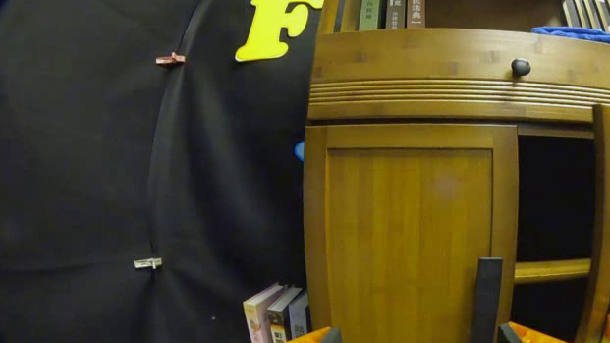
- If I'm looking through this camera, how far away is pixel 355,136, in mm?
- About 405 millimeters
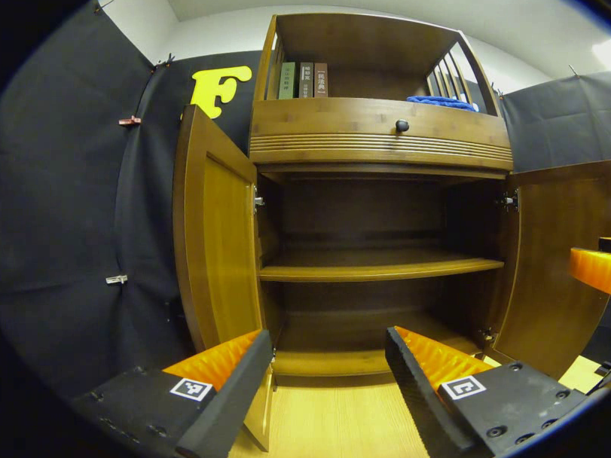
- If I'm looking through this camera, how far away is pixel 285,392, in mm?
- About 486 millimeters
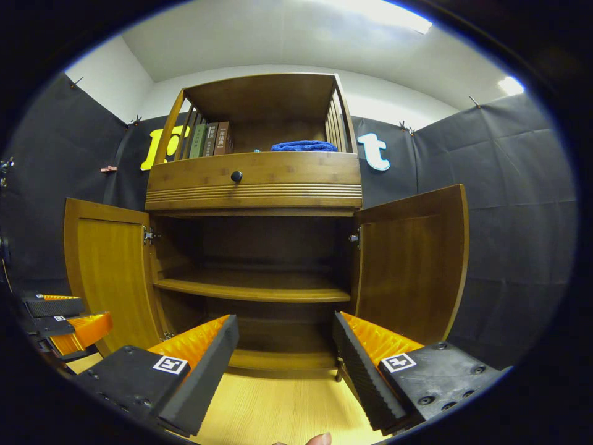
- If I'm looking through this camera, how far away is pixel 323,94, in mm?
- About 630 millimeters
